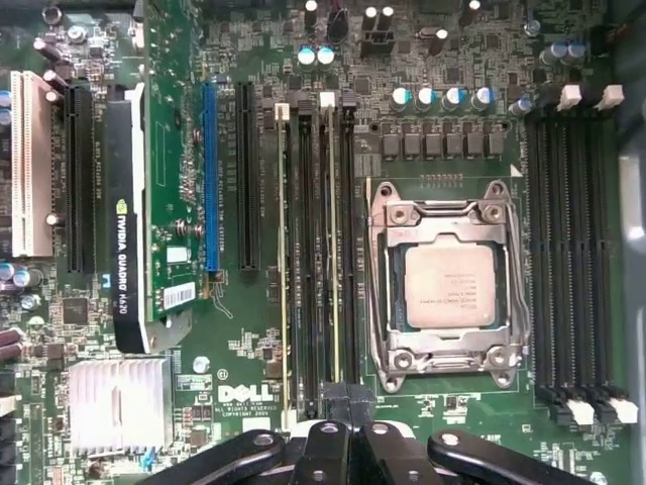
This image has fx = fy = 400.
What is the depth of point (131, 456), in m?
0.196
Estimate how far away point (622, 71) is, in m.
0.200
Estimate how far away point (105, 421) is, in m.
0.186
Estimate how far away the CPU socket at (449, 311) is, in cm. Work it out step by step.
Physical size: about 8.4 cm
Endpoints: (448, 200), (450, 372)
Size in pixels = sqrt((450 - 448)^2 + (372 - 200)^2) = 172 px
Depth = focal length * physical size / size in pixels = 400 * 8.4 / 172 = 19.5 cm
